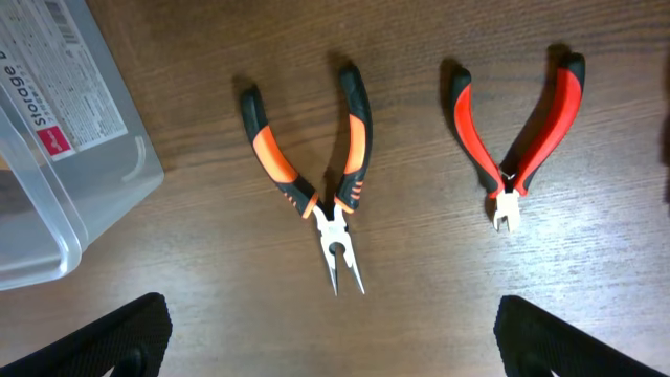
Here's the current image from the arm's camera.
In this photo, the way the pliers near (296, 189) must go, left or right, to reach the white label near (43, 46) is left.
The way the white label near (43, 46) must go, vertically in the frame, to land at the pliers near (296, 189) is down.
